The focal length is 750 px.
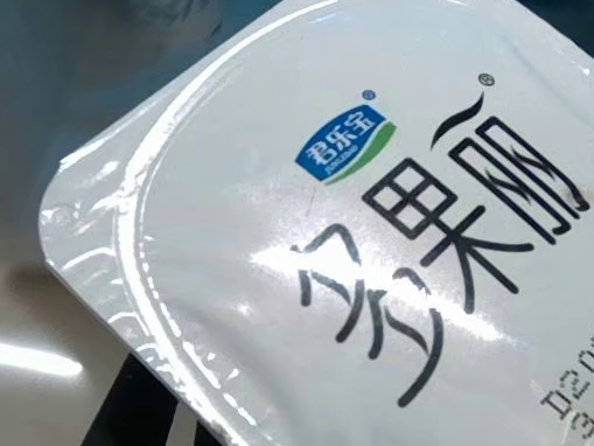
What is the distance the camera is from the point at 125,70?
436 millimetres

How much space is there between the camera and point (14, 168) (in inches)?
14.82

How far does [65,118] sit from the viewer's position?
41.4cm

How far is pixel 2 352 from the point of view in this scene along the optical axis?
41.3cm

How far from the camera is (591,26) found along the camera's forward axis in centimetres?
35.6

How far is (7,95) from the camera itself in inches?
14.37

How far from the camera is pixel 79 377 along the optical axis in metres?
0.40
